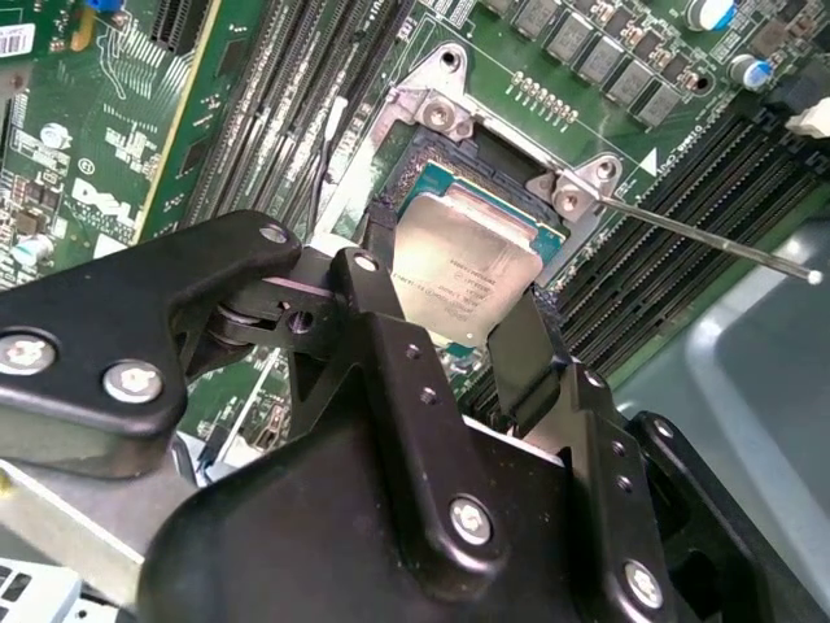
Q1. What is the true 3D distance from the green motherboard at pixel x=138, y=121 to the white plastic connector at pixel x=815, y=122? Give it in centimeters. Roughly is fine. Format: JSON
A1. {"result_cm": 19}

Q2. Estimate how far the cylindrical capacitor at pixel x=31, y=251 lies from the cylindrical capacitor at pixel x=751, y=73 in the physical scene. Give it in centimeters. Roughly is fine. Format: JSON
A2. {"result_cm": 22}

